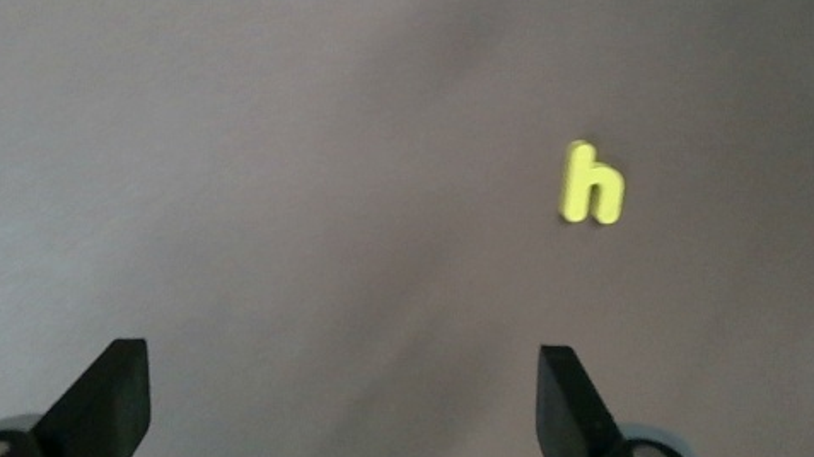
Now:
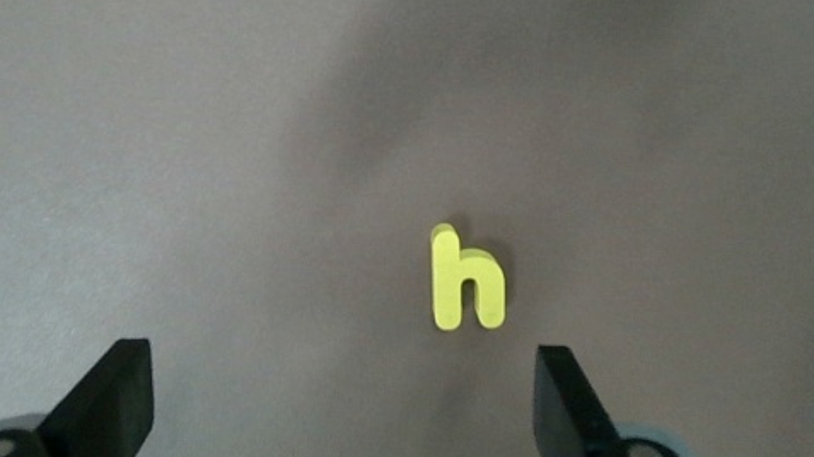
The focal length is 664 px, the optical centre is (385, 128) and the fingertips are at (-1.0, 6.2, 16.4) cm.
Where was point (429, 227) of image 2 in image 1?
[568, 142]
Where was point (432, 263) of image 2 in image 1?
[570, 168]
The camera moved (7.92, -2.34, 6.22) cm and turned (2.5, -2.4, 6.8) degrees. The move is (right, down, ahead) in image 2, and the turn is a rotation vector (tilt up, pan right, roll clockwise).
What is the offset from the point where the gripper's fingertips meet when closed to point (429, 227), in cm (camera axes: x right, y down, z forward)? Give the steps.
Match in image 1: (568, 142)
Lens distortion: small
With the camera's turn undone = (568, 142) rotated by (-2.5, 2.4, -6.8) degrees = (601, 148)
Disparity in x = 601 − 429 = 172 px
Pixels from centre = 601 − 385 = 216 px
Depth = (focal length × move right − pixels from centre × move ahead) / disparity = (664 × 7.92 − 216 × 6.22) / 172 = (5258.88 − 1343.52) / 172 = 3915.36 / 172 = 22.8 cm
Right of the camera = (x − centre x) × depth / focal length = (429 − 385) × 22.8 / 664 = 1.5 cm
Down from the camera = (y − centre y) × depth / focal length = (227 − 128) × 22.8 / 664 = 3.4 cm
Offset = (right, down, depth) − fingertips = (1.5, 3.4, 22.8) − (-1.0, 6.2, 16.4) = (2.5, -2.8, 6.4) cm
Between the fingers? no
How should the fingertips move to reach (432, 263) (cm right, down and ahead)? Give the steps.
Match in image 1: (570, 168)
Lens distortion: small
With the camera's turn undone = (570, 168) rotated by (-2.5, 2.4, -6.8) degrees = (606, 174)
Disparity in x = 606 − 432 = 174 px
Pixels from centre = 606 − 385 = 221 px
Depth = (focal length × move right − pixels from centre × move ahead) / disparity = (664 × 7.92 − 221 × 6.22) / 174 = (5258.88 − 1374.62) / 174 = 3884.26 / 174 = 22.3 cm
Right of the camera = (x − centre x) × depth / focal length = (432 − 385) × 22.3 / 664 = 1.6 cm
Down from the camera = (y − centre y) × depth / focal length = (263 − 128) × 22.3 / 664 = 4.5 cm
Offset = (right, down, depth) − fingertips = (1.6, 4.5, 22.3) − (-1.0, 6.2, 16.4) = (2.6, -1.7, 5.9) cm
Between the fingers? no
